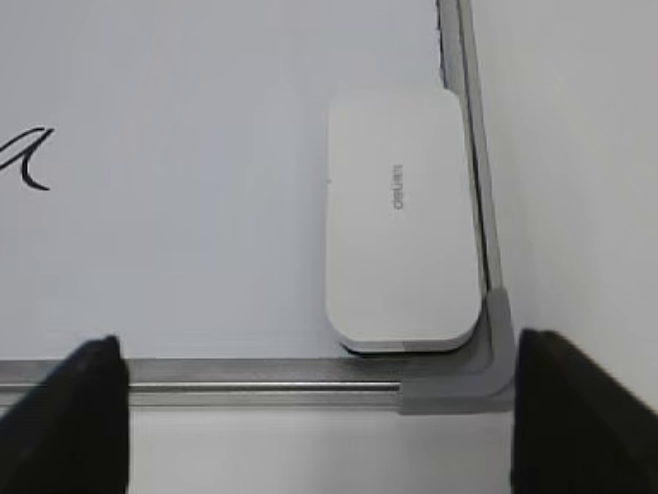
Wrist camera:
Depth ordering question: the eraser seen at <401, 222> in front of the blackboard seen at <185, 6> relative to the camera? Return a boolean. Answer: true
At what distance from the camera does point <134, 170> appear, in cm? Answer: 40.9 centimeters
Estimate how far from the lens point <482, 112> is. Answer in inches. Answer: 16.3 inches
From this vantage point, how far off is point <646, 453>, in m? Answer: 0.088 meters
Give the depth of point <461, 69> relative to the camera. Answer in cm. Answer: 42.5 centimeters
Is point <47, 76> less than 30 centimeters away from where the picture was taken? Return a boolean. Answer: false
